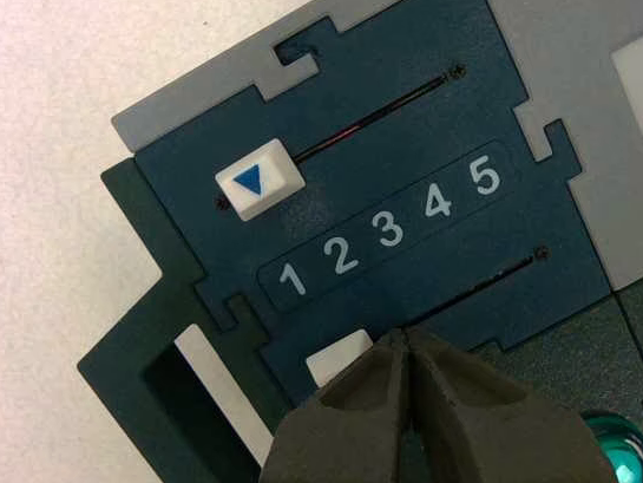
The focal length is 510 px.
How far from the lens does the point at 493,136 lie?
13.5 centimetres

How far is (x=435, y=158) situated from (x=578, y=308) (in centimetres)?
6.2

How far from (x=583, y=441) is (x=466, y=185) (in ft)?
0.262

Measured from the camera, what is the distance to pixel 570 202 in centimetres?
13.7

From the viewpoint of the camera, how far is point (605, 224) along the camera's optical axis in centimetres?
13.8

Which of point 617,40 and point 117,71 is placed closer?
point 617,40

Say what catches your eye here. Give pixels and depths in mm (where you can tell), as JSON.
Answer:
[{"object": "top slider", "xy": [261, 178], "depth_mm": 124}, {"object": "bottom slider", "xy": [341, 357]}]

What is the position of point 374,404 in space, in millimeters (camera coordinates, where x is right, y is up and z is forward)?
(9, -29, 89)

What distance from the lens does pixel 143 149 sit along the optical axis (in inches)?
5.42

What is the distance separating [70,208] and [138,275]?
0.131 ft

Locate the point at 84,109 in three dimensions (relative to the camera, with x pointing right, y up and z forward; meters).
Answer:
(-0.097, 0.054, 0.222)

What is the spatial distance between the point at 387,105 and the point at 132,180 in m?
0.069

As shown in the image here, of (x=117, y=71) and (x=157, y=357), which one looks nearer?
(x=157, y=357)

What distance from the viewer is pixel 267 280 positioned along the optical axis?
0.471 ft

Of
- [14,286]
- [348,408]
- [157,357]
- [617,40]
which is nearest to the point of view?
[348,408]

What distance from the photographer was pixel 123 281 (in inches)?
9.27

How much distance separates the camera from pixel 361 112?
0.441 ft

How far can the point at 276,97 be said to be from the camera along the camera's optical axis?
134 mm
